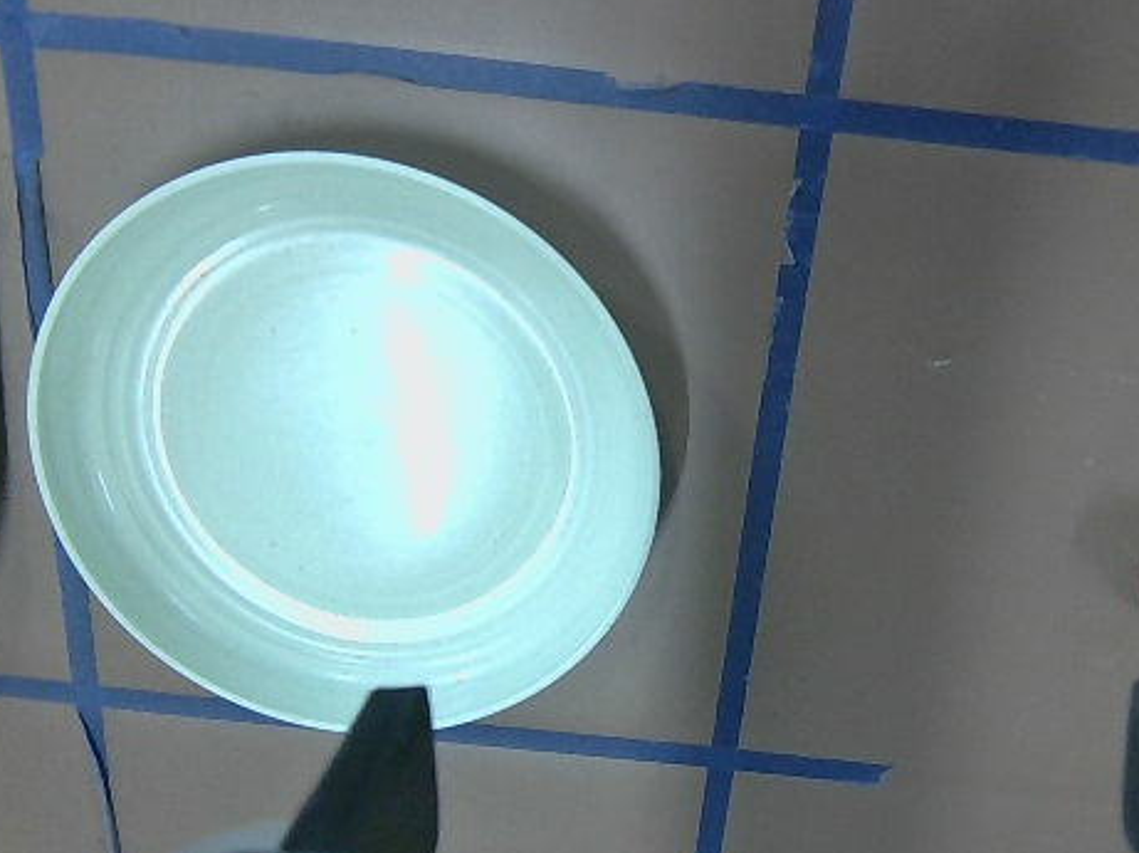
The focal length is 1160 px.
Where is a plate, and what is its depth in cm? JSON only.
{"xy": [342, 421], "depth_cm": 37.6}
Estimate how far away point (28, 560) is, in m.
0.40
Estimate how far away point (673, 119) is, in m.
0.34
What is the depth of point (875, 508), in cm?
39.1
